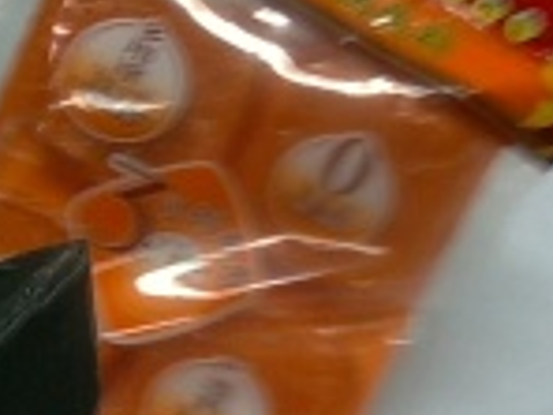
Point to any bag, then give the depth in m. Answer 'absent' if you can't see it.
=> (289, 177), 0.230 meters
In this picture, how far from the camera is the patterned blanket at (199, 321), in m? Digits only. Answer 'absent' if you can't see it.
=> absent
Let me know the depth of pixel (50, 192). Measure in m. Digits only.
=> 0.244
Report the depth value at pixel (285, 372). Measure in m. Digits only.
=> 0.233
